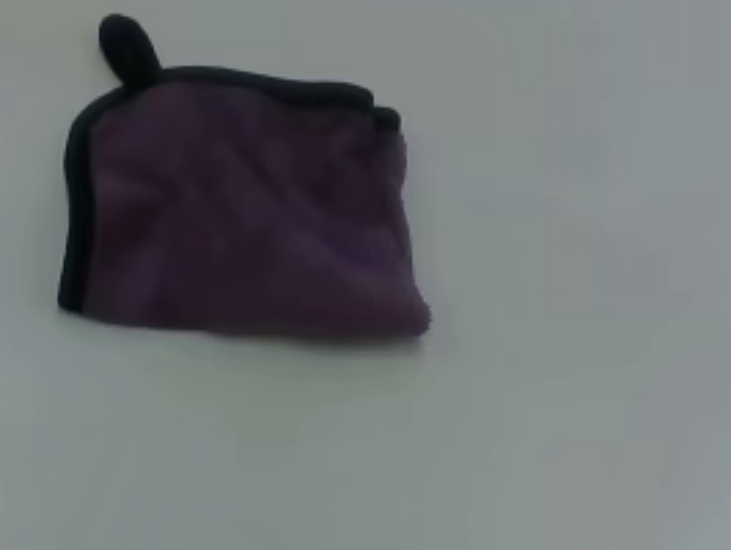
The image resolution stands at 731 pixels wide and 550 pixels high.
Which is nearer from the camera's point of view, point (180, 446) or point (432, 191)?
point (180, 446)

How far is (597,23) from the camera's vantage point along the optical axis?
0.705 m

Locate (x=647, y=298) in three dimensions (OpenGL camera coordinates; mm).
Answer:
(101, -9, -624)

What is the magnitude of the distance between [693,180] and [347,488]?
0.664 ft

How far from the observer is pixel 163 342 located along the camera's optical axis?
1.859 feet

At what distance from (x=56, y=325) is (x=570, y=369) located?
0.591 ft

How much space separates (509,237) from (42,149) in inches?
6.86

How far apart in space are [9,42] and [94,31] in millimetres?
33

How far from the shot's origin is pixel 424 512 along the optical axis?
1.800ft

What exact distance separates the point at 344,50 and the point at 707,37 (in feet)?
0.501

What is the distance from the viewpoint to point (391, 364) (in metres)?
0.582

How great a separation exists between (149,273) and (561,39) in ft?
0.711

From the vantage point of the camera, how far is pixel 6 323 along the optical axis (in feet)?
1.830

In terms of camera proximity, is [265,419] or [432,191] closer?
[265,419]

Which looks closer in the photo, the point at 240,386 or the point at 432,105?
the point at 240,386

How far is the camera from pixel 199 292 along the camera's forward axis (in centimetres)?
57.1

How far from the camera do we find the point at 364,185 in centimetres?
60.8

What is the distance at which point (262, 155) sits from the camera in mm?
604

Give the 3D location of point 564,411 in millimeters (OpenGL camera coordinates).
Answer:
(68, -47, -585)

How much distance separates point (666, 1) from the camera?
0.720 m

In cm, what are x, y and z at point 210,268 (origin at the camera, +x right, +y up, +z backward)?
(-5.3, 0.3, -57.3)
